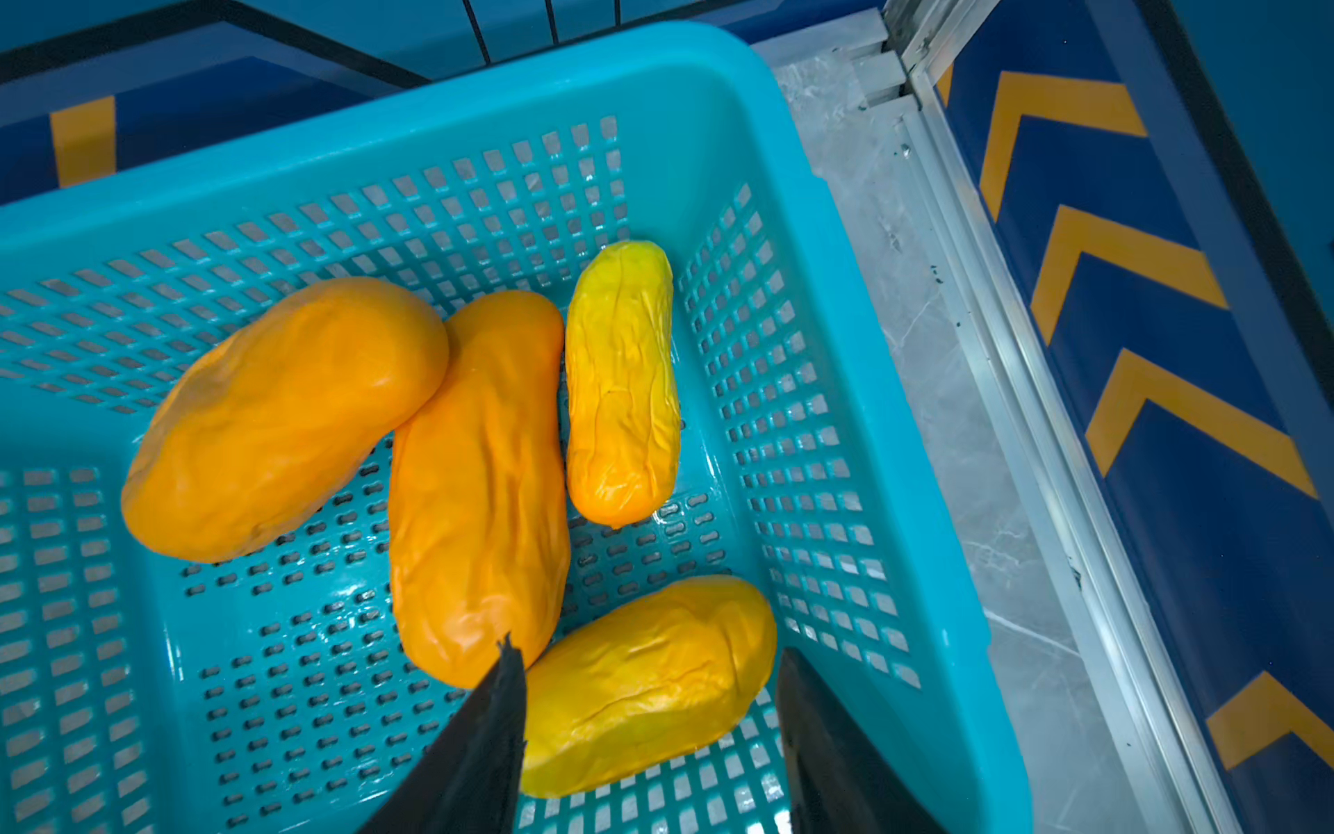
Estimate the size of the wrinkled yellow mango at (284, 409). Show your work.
Real size: about 13.3 cm
Edges: (140, 541), (412, 294)
Apparent size = sqrt((412 - 140)^2 + (541 - 294)^2) = 367 px
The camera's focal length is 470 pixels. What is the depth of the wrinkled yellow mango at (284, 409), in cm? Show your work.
Distance from the camera = focal length * real size / apparent size = 470 * 13.3 / 367 = 17.0 cm
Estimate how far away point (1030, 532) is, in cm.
24.3
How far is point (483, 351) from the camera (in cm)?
19.1
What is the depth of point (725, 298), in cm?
20.3
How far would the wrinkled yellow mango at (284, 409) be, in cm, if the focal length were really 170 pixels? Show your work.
Distance from the camera = focal length * real size / apparent size = 170 * 13.3 / 367 = 6.2 cm
